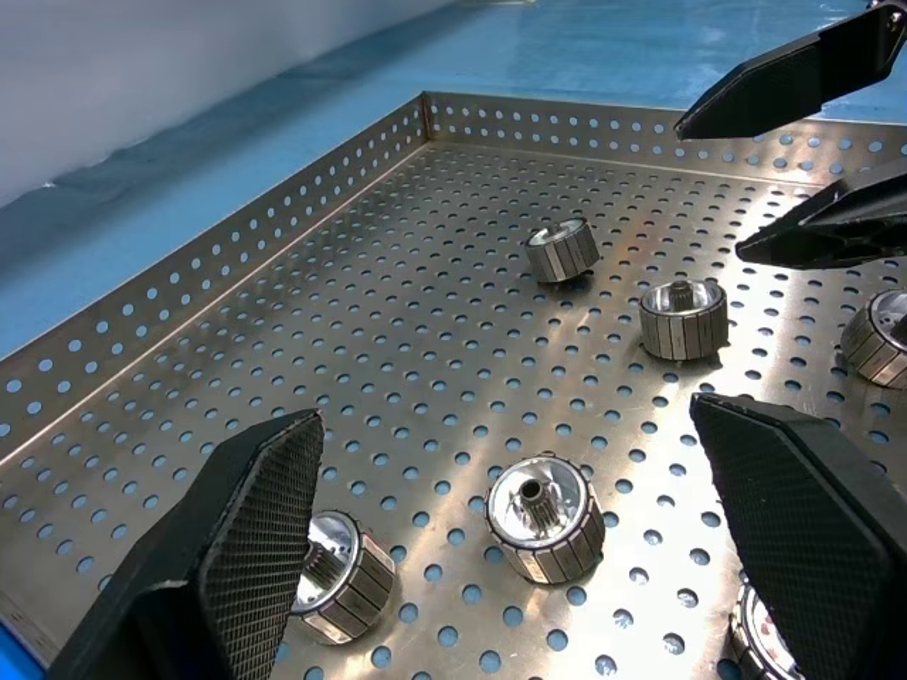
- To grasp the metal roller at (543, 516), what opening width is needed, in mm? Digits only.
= 33
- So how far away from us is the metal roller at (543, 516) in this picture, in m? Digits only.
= 0.173
